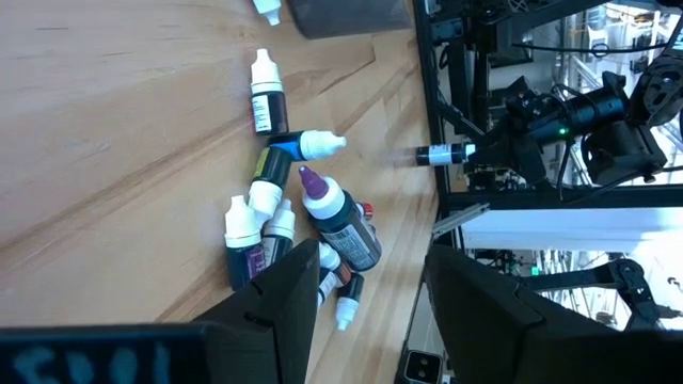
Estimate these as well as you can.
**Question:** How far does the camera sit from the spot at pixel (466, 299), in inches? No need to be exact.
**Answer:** About 3 inches.

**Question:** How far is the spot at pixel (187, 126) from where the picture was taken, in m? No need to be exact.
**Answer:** About 0.13 meters.

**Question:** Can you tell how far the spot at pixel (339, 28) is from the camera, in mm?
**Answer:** About 200 millimeters.

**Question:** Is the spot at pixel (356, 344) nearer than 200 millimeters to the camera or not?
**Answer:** No.

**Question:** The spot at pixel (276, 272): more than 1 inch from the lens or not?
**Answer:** Yes.

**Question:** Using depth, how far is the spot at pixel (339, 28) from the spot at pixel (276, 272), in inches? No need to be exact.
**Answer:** About 7 inches.

